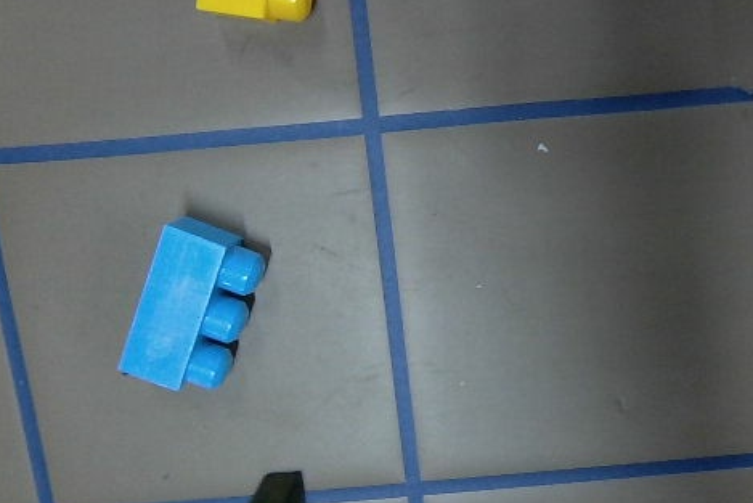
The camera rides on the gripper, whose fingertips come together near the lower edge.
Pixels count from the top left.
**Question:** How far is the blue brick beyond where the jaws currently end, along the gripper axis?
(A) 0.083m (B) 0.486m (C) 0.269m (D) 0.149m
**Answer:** (C) 0.269m

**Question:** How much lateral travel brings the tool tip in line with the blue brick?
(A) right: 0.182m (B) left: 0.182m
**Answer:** (B) left: 0.182m

